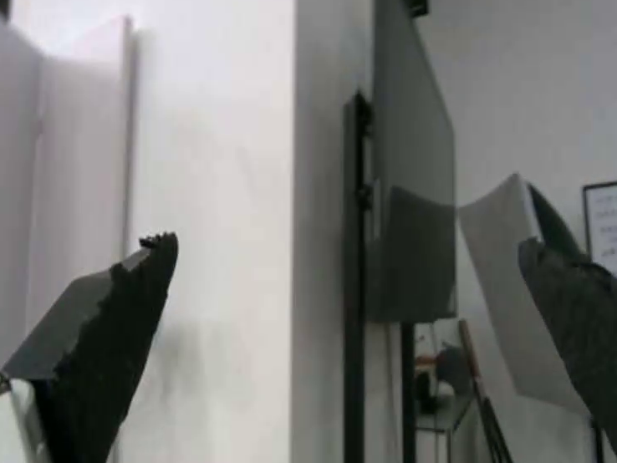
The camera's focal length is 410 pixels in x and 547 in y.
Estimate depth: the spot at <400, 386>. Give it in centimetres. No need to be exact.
136 centimetres
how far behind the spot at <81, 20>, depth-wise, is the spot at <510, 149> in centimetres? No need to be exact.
143 centimetres
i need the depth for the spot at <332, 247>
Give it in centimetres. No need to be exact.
103 centimetres
